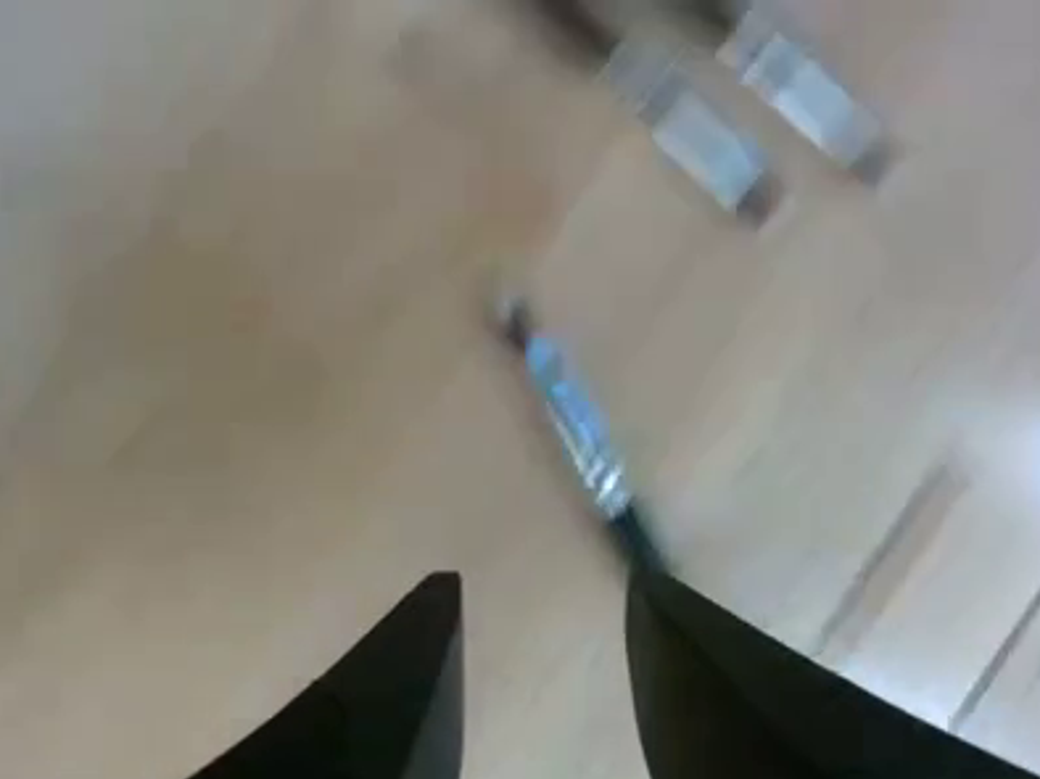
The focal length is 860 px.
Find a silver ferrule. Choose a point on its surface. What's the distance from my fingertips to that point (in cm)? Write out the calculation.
Where the fingertips would meet: pixel (560, 613), depth ≈ 10.9 cm
Silver ferrule: pixel (703, 141), depth ≈ 13.4 cm
Ahead = object depth - fingertip depth = 13.4 - 10.9 = 2.5 cm
Right of the fingertips ≈ 2.5 cm
Down from the fingertips ≈ -7.0 cm
Straight-line distance = √(ahead² + right² + down²) = √(2.5² + 2.5² + (-7.0)²) = 7.8 cm
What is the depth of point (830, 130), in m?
0.141
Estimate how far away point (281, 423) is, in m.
0.123
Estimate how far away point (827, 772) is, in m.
0.060
